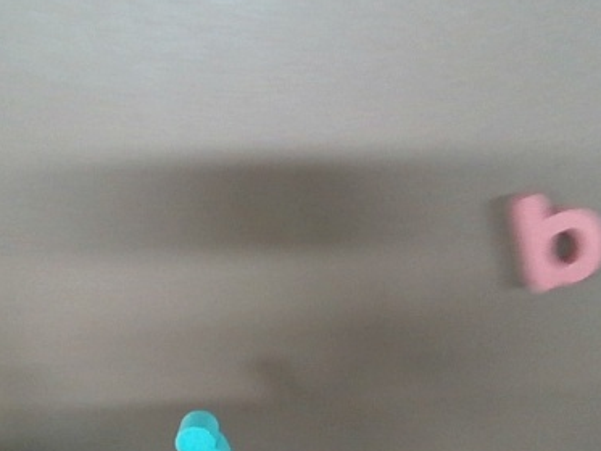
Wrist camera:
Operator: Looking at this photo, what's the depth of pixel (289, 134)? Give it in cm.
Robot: It's about 19.6 cm away.
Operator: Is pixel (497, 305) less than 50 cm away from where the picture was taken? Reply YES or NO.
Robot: YES
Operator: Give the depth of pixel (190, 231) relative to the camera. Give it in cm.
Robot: Looks like 20.0 cm.
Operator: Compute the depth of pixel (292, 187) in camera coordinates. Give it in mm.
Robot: That's 200 mm.
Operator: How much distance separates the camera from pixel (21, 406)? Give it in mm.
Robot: About 206 mm.
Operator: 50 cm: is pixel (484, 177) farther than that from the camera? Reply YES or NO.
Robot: NO
